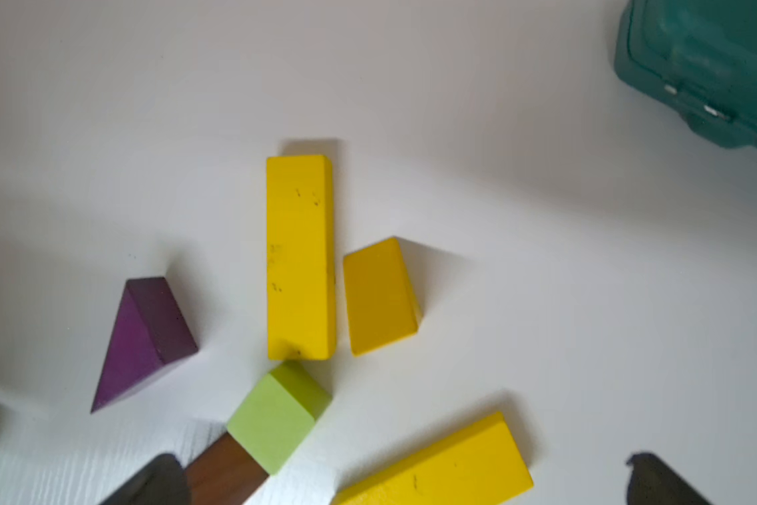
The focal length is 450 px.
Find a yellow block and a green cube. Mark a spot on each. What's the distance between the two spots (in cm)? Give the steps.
Yellow block: pixel (463, 476), depth ~ 20.2 cm
Green cube: pixel (271, 423), depth ~ 19.4 cm
Offset across the image ~ 8.8 cm
Depth offset = 20.2 - 19.4 = 0.8 cm
Distance = sqrt(offset across the image**2 + depth offset**2) = sqrt(8.8**2 + 0.8**2) = 8.8 cm
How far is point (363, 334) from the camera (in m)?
0.20
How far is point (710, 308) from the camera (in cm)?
21.5
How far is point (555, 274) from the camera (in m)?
0.22
